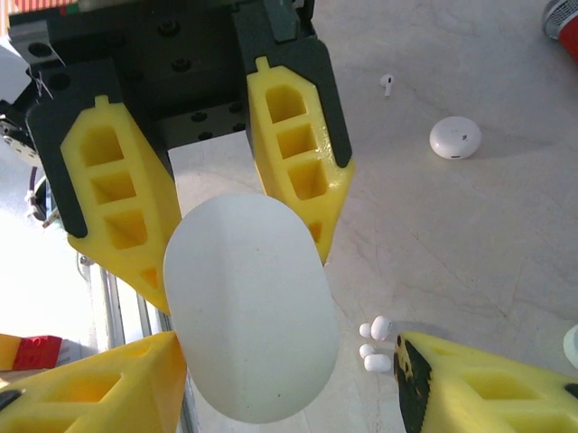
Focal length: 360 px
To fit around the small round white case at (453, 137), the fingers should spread 5 cm.
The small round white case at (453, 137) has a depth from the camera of 36 cm.
